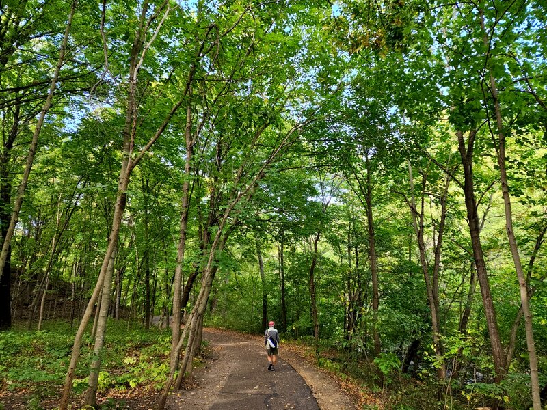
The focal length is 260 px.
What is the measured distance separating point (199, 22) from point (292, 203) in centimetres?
647

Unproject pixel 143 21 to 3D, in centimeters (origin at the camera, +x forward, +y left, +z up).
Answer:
(488, 242, 340)

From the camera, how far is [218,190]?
8.41 m

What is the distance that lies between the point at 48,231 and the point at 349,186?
53.8 feet

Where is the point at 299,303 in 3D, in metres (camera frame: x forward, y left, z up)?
(17.73, -1.77, -6.61)

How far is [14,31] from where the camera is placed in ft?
20.8

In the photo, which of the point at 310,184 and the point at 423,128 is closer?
the point at 423,128

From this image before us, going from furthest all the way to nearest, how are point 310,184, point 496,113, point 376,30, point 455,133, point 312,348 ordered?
point 312,348 → point 310,184 → point 455,133 → point 376,30 → point 496,113

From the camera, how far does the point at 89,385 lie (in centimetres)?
493

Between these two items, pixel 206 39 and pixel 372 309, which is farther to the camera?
pixel 372 309

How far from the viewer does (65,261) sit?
58.0ft

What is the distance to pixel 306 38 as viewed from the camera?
8.18m

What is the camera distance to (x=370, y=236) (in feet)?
34.6

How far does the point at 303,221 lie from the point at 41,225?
721 inches

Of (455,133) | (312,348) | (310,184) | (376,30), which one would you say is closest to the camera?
(376,30)

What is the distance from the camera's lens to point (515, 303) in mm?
10992

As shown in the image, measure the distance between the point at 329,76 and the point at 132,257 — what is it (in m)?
11.6

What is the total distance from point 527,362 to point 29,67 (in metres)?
21.3

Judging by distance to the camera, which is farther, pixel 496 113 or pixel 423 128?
pixel 423 128

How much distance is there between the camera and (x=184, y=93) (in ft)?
17.9

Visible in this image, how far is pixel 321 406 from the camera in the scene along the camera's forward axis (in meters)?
6.78

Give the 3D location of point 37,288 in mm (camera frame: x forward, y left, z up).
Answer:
(15500, 13866, -4890)

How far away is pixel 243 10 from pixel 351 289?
13.2 m
